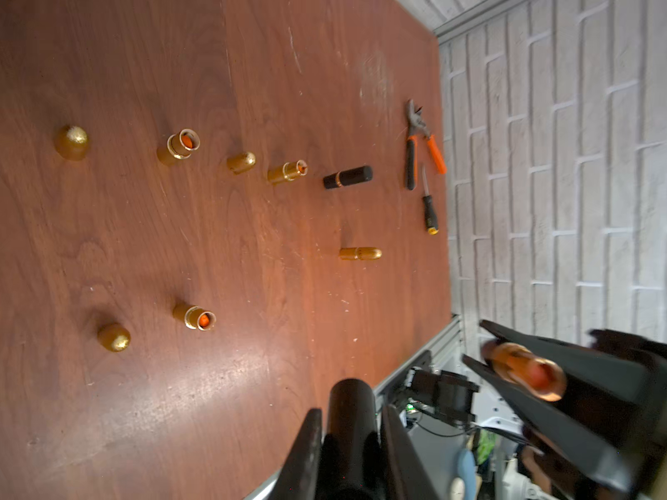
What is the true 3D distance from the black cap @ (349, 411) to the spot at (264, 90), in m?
About 0.375 meters, straight-line.

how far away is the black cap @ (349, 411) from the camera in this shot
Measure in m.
Roughly 0.084 meters from the viewpoint.

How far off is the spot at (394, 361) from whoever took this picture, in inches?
Depth: 22.5 inches.

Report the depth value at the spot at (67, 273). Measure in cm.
It's about 24.0 centimeters away.

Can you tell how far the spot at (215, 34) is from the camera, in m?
The depth is 0.323 meters.

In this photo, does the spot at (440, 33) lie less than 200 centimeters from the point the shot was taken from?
yes

